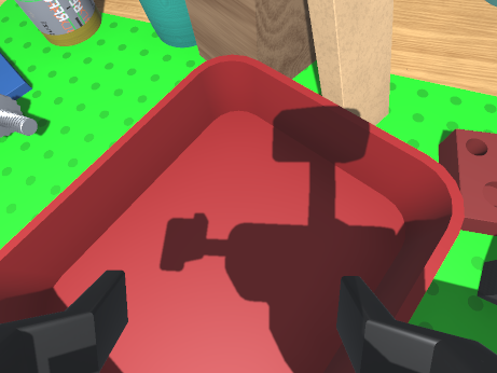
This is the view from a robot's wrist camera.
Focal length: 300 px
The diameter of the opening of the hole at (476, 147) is 1.4 cm.
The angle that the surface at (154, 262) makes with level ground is 0°.
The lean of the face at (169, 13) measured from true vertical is 2°.
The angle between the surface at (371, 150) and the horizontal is 90°.
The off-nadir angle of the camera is 22°.
